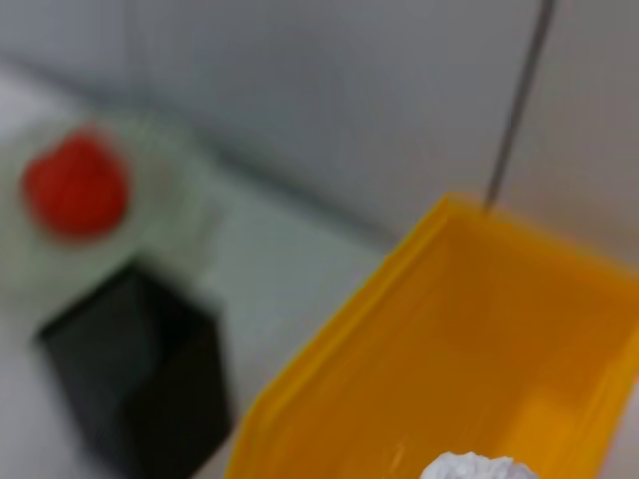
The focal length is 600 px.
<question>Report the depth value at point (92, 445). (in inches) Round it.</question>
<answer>I'd say 14 inches.</answer>
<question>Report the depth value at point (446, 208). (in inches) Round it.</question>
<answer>I'd say 16 inches.</answer>
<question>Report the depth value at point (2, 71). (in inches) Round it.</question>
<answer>I'd say 30 inches.</answer>
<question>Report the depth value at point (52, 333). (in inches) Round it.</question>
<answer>I'd say 13 inches.</answer>
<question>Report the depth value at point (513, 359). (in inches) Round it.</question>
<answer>I'd say 17 inches.</answer>
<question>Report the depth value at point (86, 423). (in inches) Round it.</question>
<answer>I'd say 13 inches.</answer>
